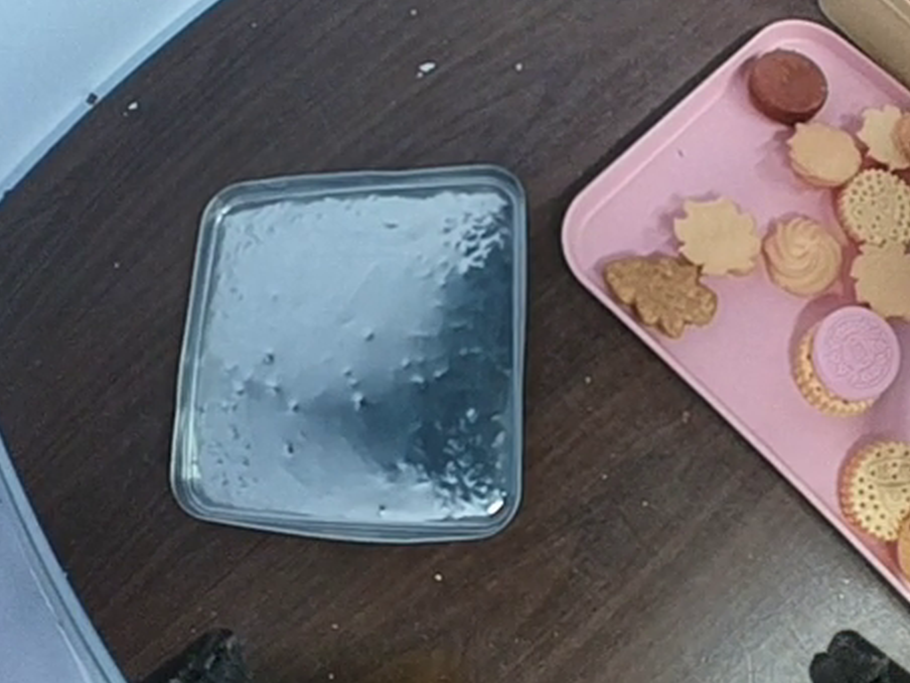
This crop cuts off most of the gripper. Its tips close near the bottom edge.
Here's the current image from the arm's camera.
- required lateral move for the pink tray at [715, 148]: right
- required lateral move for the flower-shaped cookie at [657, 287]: right
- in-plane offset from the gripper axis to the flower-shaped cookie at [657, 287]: right: 0.059 m, then down: 0.025 m
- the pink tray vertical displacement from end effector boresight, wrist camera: up: 0.033 m
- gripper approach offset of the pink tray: 0.292 m
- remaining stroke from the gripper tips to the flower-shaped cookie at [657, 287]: 0.234 m
